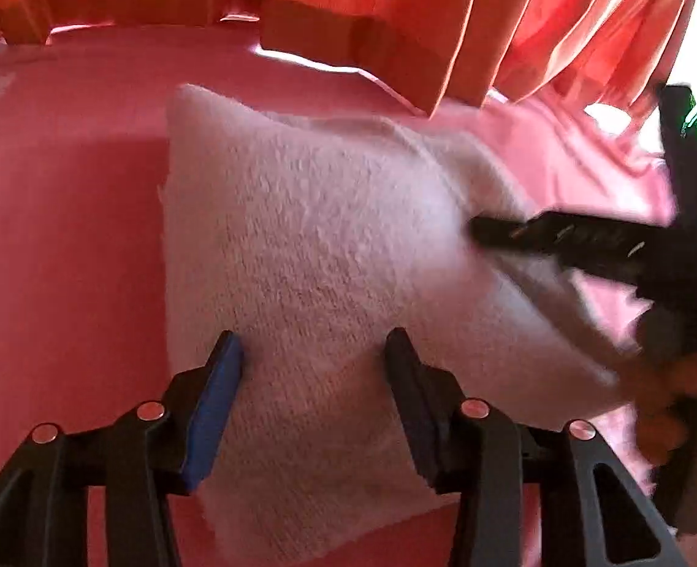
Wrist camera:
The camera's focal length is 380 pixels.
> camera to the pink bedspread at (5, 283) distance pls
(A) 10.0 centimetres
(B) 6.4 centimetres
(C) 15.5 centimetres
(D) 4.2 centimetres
C
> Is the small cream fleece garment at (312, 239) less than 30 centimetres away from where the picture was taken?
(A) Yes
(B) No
A
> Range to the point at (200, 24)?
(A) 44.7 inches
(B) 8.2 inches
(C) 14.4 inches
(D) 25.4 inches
C
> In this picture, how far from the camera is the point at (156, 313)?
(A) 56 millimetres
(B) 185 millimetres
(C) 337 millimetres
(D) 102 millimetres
B
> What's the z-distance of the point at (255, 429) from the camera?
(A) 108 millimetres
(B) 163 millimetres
A
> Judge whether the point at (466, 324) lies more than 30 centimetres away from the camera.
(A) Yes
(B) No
B
